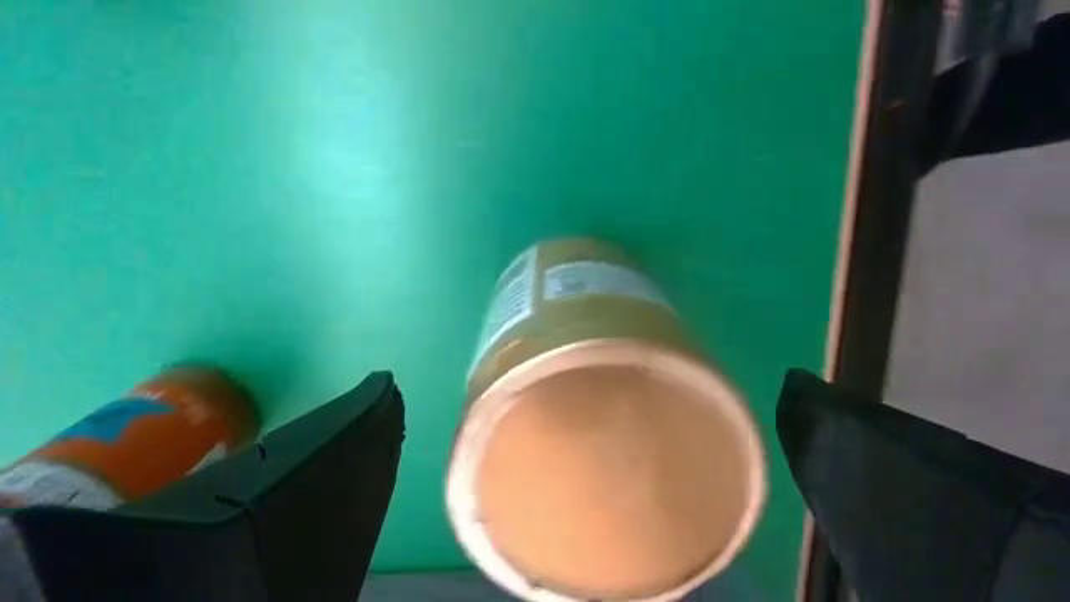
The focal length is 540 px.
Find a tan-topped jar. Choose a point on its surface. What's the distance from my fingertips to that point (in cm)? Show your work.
Where the fingertips would meet: at (590, 401), depth ≈ 11.0 cm
Tan-topped jar: at (604, 438), depth ≈ 9.9 cm
Ahead = object depth - fingertip depth = 9.9 - 11.0 = -1.1 cm
Right of the fingertips ≈ 0.2 cm
Down from the fingertips ≈ 0.5 cm
Straight-line distance = √(ahead² + right² + down²) = √((-1.1)² + 0.2² + 0.5²) = 1.2 cm
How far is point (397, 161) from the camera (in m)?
0.189
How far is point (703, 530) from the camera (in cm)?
10.4
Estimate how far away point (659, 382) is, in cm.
9.5
